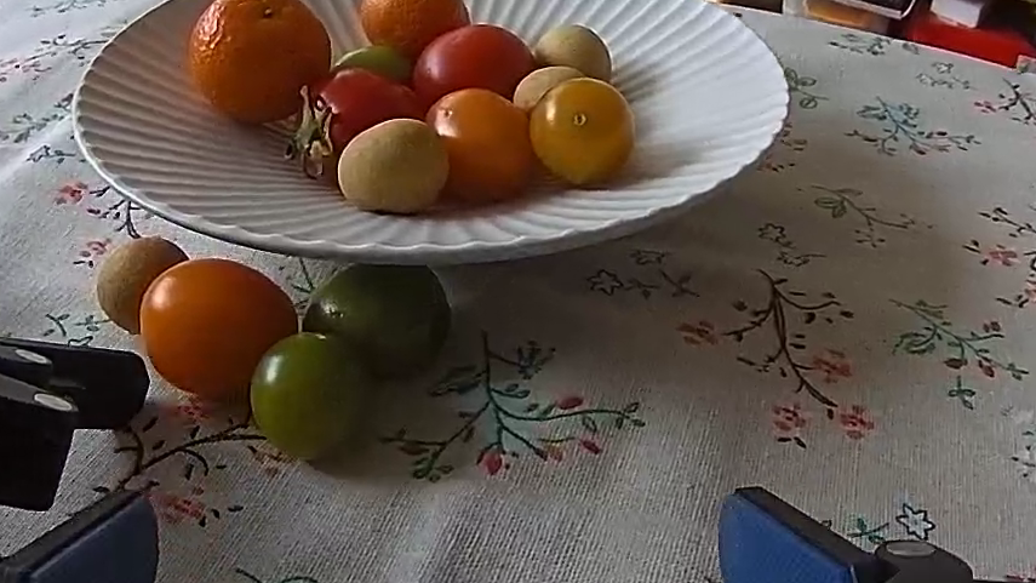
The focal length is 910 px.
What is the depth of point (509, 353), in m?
0.213
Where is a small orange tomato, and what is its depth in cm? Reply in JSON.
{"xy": [488, 133], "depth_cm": 23.7}
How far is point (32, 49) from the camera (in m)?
0.371
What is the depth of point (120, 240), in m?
0.260
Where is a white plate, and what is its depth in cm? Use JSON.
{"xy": [703, 85], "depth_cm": 26.3}
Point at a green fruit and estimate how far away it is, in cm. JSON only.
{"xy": [394, 314], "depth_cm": 20.1}
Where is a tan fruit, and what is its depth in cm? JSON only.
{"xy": [144, 259], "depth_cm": 21.6}
